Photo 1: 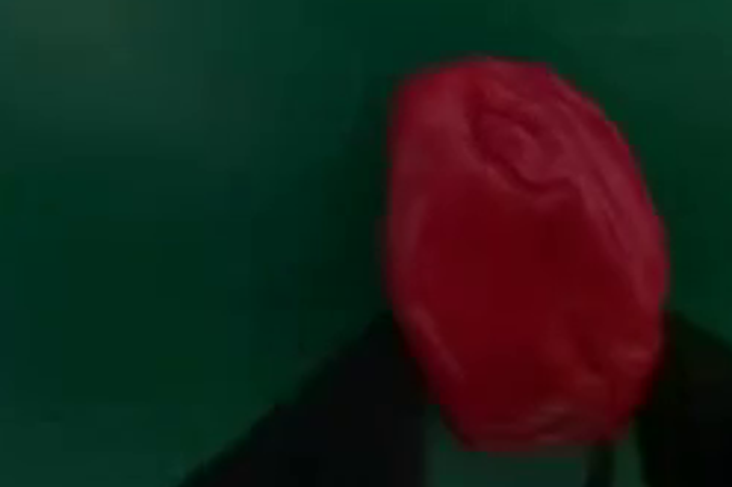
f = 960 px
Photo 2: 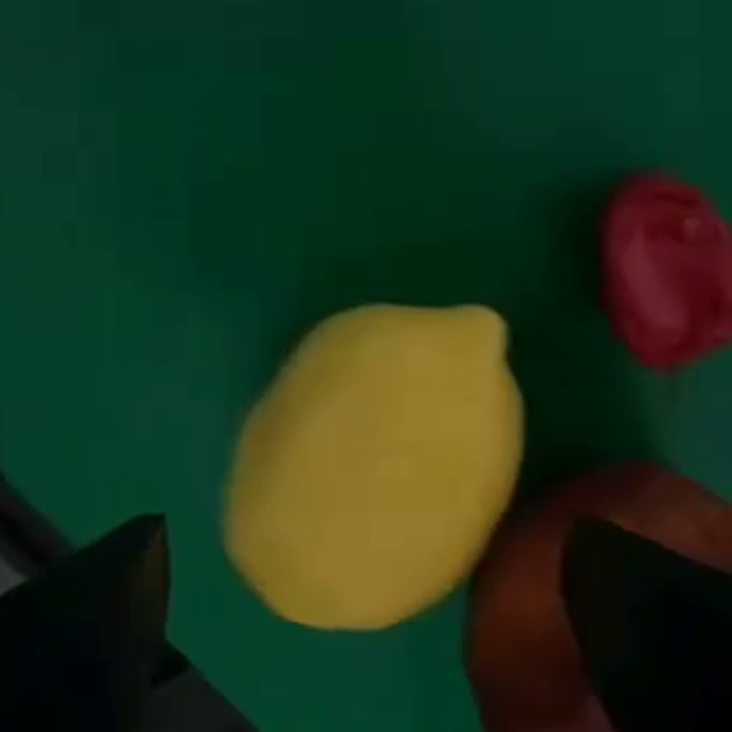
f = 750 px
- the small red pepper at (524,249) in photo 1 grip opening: 2.7 cm
